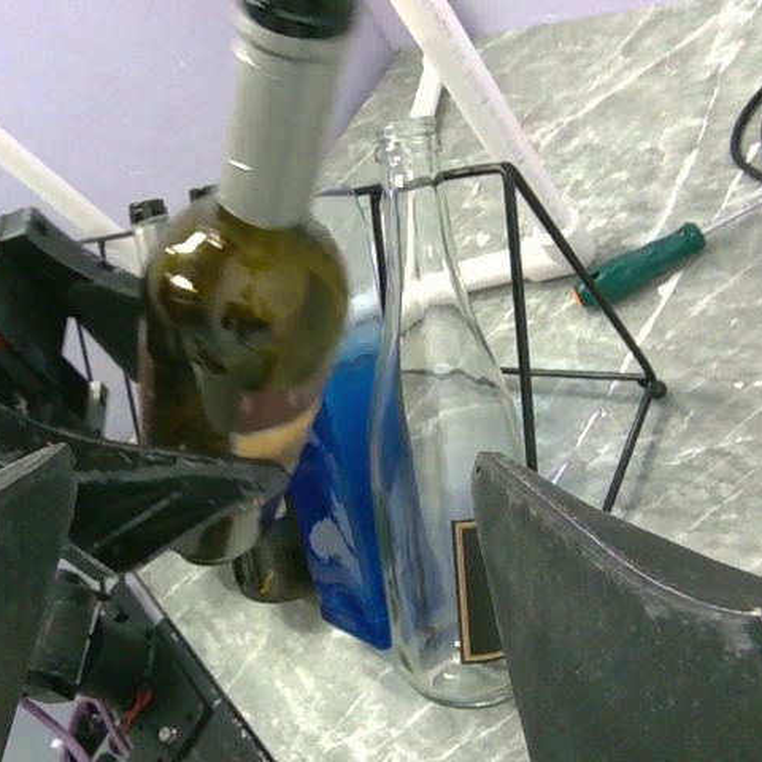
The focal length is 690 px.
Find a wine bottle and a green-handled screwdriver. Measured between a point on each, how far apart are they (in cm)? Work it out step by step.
Wine bottle: pixel (243, 277), depth ≈ 20.5 cm
Green-handled screwdriver: pixel (642, 265), depth ≈ 46.5 cm
Offset in the image plane ≈ 25.4 cm
Depth offset = 46.5 - 20.5 = 26.0 cm
Distance = sqrt(offset in the image plane^2 + depth offset^2) = sqrt(25.4^2 + 26.0^2) = 36.3 cm
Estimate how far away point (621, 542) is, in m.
0.093
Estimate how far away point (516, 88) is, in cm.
68.8
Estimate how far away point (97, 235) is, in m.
0.644
